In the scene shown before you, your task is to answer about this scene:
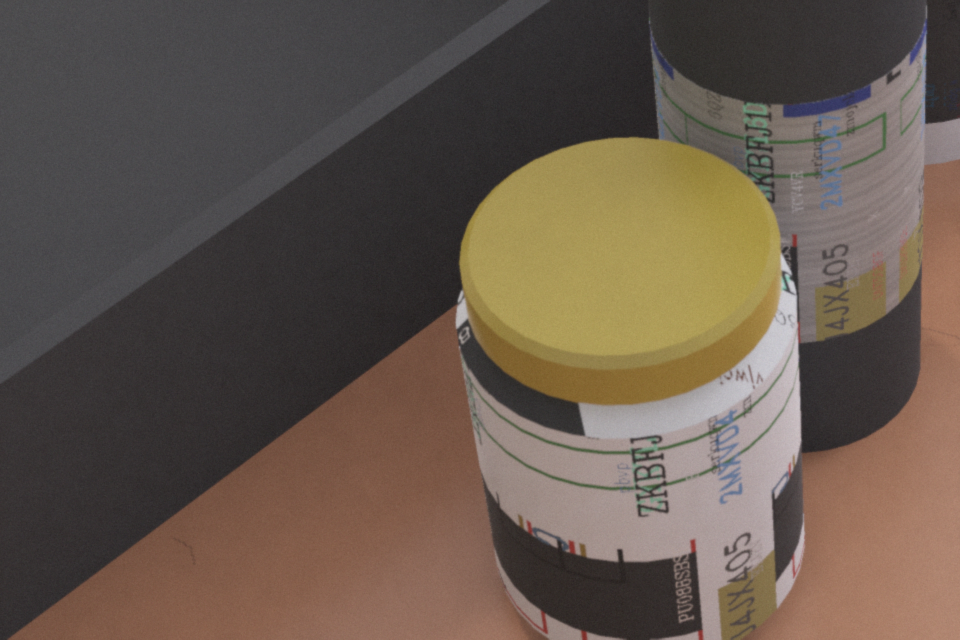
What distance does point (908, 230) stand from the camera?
1.986 feet

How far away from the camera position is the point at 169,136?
74.1 cm

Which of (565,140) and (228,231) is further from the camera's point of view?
(565,140)

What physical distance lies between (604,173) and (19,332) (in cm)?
20.0

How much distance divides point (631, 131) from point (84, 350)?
17.7 cm

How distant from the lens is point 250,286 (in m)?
0.627

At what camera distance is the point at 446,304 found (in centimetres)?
68.6

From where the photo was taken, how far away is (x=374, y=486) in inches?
25.62

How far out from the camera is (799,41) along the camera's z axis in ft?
1.792

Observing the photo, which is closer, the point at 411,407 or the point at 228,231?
the point at 228,231

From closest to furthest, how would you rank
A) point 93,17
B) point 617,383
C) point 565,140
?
point 617,383
point 565,140
point 93,17

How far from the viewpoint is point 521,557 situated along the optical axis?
590mm

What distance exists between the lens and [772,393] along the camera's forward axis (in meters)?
0.553

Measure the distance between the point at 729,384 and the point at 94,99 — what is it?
10.87 inches

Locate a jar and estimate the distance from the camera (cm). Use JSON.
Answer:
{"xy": [635, 393], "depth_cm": 53.5}

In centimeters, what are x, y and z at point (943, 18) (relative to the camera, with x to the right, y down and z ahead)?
(11.6, -7.6, 66.7)

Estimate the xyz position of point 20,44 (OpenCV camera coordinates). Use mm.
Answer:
(-134, -80, 775)
